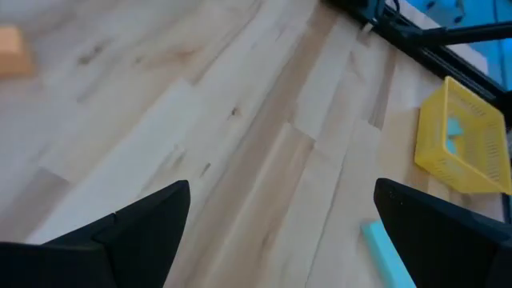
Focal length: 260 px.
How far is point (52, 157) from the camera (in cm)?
21.5
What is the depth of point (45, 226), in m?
0.19
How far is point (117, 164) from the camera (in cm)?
23.0
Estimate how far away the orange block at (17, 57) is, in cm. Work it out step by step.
Real size ≈ 3.9 cm
Endpoints: (17, 28), (17, 74)
Size in pixels = 74 − 28 = 46 px
Depth = focal length × real size ÷ size in pixels = 260 × 3.9 ÷ 46 = 22.0 cm
